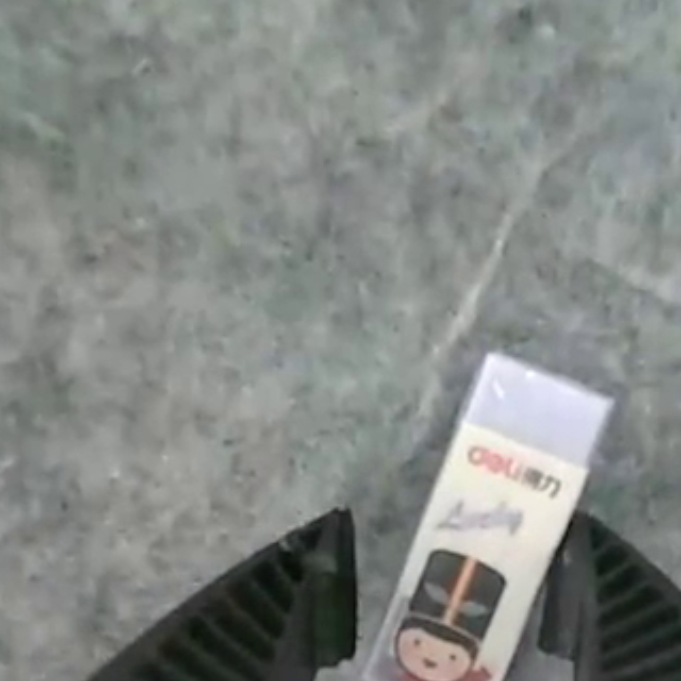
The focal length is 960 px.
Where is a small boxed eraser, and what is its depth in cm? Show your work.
Pixel: (516, 464)
Edges: (401, 579), (522, 627)
Apparent size = sqrt((522 - 401)**2 + (627 - 579)**2) = 130 px
Actual size ~ 1.6 cm
Depth = focal length * actual size / apparent size = 960 * 1.6 / 130 = 11.8 cm
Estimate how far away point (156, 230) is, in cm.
13.1
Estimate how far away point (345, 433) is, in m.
0.132
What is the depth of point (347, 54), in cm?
12.7
